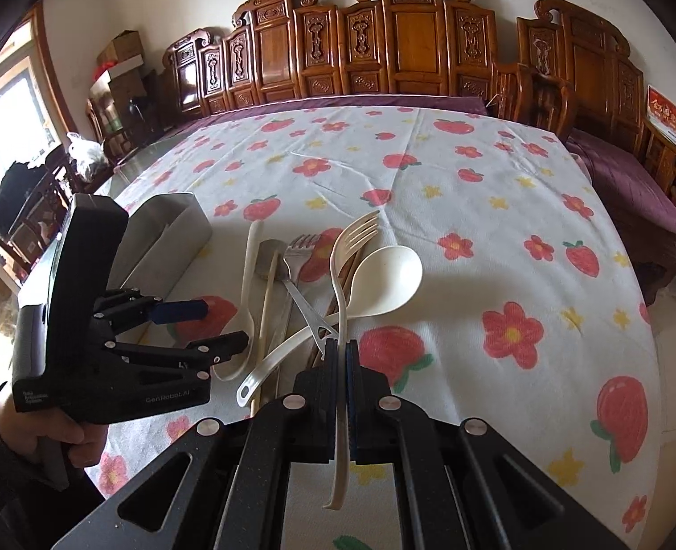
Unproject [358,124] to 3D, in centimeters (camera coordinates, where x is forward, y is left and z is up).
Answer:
(47.1, -3.9, 28.9)

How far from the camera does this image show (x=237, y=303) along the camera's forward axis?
0.235 metres

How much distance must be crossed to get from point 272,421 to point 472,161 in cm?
39.9

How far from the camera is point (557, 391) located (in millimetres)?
137

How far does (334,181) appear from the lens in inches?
13.39

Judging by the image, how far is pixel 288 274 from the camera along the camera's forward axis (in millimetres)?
236

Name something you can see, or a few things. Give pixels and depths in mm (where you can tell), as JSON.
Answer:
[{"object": "flowered cloth", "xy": [476, 202], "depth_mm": 276}, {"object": "white plastic fork", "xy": [361, 230]}, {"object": "holder", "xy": [173, 230], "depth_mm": 249}]

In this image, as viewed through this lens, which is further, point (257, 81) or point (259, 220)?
point (257, 81)

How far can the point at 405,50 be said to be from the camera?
849 millimetres

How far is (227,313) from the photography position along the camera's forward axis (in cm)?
23.0

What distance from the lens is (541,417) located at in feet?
0.427

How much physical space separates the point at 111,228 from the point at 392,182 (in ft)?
0.984

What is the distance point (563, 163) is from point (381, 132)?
0.335 meters

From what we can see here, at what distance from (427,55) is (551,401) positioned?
1.248m

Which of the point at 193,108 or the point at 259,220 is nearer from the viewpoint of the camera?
the point at 259,220

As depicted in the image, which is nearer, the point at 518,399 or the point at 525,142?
the point at 518,399

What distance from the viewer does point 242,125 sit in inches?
24.23

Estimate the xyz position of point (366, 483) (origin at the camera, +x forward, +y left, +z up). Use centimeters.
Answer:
(13.0, -1.7, -12.6)
